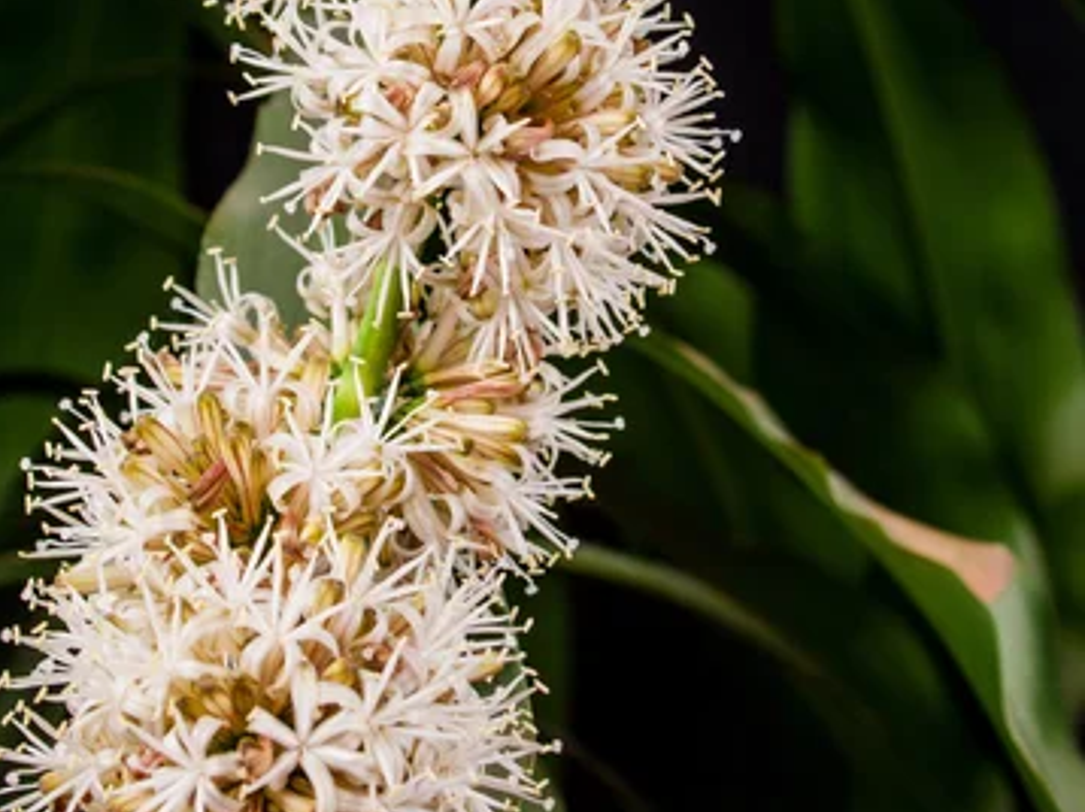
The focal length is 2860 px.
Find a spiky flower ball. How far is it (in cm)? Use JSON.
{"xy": [268, 774], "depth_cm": 25.1}
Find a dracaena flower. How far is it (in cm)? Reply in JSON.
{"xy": [304, 452], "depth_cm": 26.6}
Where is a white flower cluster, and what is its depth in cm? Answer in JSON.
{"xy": [422, 352], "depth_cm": 28.2}
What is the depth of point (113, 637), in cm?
26.3
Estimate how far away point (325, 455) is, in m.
0.27
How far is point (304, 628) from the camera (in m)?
0.26
